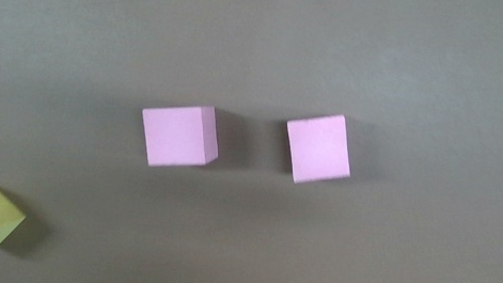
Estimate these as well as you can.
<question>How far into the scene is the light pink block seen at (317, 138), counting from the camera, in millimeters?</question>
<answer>433 mm.</answer>
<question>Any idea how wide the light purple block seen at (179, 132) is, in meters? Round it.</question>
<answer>0.08 m.</answer>
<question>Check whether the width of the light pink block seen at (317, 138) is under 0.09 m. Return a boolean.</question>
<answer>True</answer>
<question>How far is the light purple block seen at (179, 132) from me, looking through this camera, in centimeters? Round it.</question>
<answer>43 cm.</answer>
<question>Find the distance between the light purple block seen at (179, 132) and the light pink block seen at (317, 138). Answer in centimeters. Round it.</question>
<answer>14 cm.</answer>
